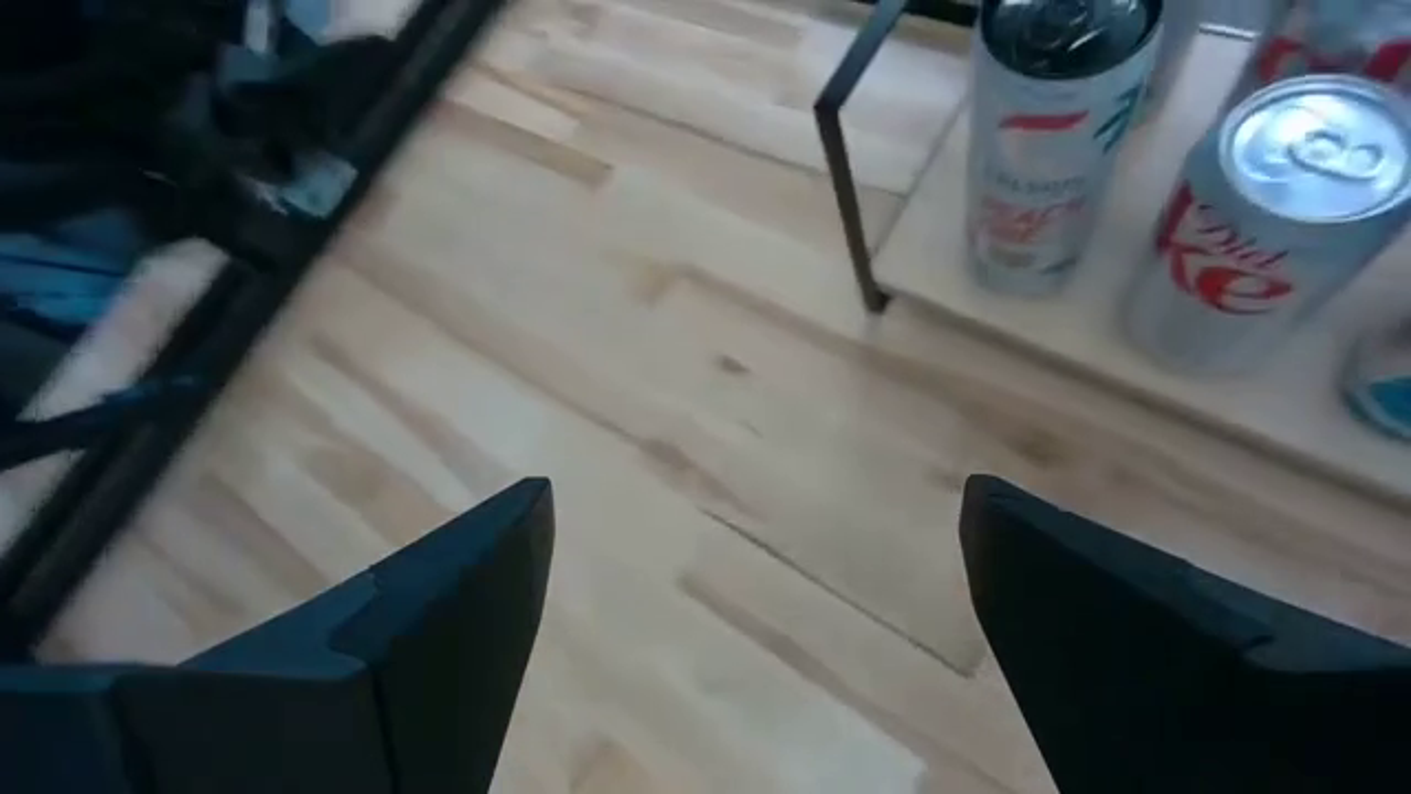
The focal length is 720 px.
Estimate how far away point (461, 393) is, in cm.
49.2
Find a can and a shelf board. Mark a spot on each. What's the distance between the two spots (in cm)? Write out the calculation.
Can: at (1286, 208), depth ~ 21.8 cm
Shelf board: at (1271, 406), depth ~ 30.6 cm
Offset across the image ~ 9.2 cm
Depth offset = 30.6 - 21.8 = 8.8 cm
Total distance = sqrt(offset across the image**2 + depth offset**2) = sqrt(9.2**2 + 8.8**2) = 12.7 cm
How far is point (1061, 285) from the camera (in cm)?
34.9
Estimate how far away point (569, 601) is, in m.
0.421
